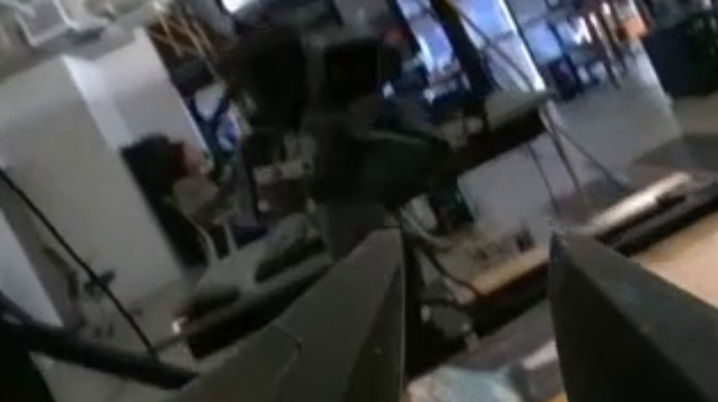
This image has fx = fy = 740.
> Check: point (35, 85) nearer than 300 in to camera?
Yes
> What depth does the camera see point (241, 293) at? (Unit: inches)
48.5 in
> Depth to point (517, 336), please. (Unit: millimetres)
715 mm
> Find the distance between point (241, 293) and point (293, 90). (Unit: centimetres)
72.8 cm
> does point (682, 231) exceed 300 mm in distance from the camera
Yes
